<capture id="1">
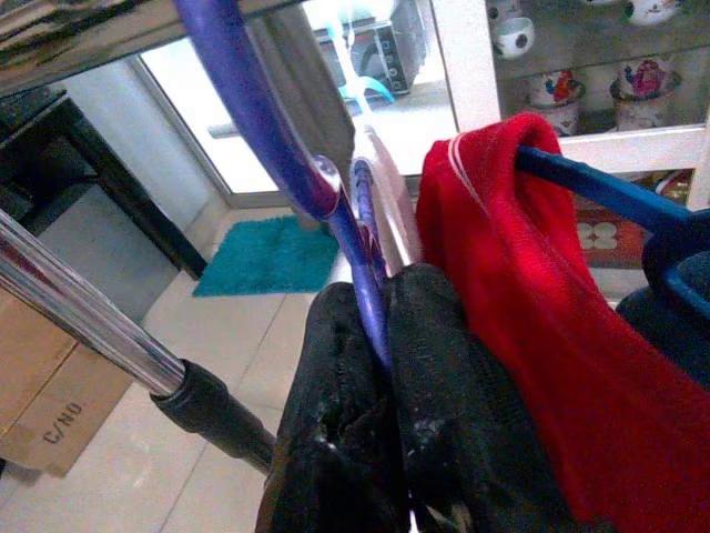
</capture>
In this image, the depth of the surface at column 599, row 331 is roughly 0.09 m.
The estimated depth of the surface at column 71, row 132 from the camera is 1.13 m.
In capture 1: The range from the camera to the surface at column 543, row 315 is 0.10 m.
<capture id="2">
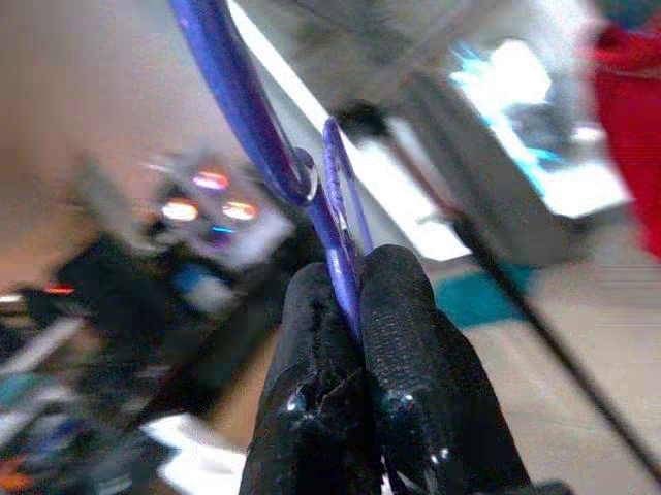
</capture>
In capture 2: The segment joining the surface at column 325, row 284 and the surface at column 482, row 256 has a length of 0.48 m.
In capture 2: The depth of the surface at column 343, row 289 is 0.08 m.
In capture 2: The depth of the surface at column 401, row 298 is 0.07 m.
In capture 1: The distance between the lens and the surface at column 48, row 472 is 1.13 m.
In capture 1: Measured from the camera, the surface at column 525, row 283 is 0.11 m away.
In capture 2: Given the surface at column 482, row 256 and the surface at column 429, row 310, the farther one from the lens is the surface at column 482, row 256.
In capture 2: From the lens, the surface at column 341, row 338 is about 0.07 m away.
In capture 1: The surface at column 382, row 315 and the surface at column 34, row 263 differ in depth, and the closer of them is the surface at column 382, row 315.
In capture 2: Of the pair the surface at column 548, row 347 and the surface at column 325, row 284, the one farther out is the surface at column 548, row 347.
